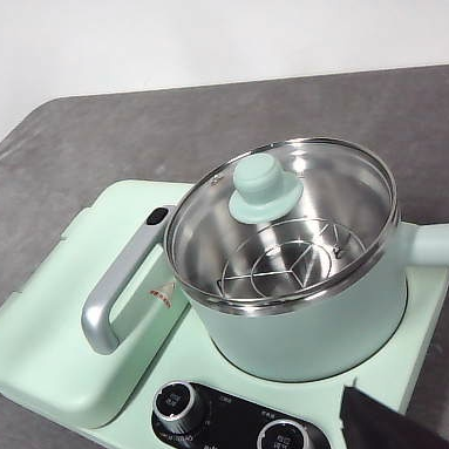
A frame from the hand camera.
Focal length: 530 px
The remaining forward travel before the fingers are even with the chrome handle @ 102,339 is 0.256m.
Aligning the TCP with the chrome handle @ 102,339 requires a shift to the left.
